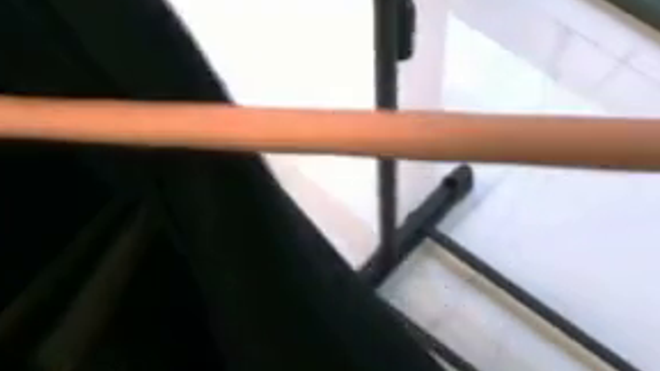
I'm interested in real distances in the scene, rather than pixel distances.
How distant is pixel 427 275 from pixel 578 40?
57.2 centimetres

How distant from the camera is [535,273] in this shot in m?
1.12

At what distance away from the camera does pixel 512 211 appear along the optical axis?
117.7cm

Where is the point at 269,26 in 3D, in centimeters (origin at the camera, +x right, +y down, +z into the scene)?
(-11.0, -30.2, 143.0)

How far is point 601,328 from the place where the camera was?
1058 millimetres

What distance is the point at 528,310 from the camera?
108.4cm

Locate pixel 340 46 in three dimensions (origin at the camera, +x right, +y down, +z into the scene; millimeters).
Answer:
(23, -259, 1389)

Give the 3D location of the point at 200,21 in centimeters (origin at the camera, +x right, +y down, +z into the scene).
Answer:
(-23.9, -31.0, 144.3)

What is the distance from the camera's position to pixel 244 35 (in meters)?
1.42

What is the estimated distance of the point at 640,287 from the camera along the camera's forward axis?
1086 mm

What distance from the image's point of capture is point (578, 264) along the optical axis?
3.659 ft

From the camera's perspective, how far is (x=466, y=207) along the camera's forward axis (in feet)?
3.91

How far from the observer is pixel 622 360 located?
1014mm
